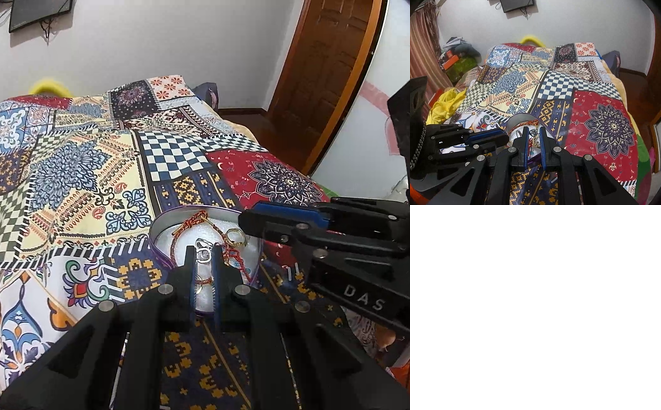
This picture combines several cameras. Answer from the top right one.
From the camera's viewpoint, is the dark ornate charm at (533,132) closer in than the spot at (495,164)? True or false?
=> false
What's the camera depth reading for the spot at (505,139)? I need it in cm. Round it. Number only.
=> 13
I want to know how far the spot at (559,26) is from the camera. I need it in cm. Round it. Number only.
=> 96
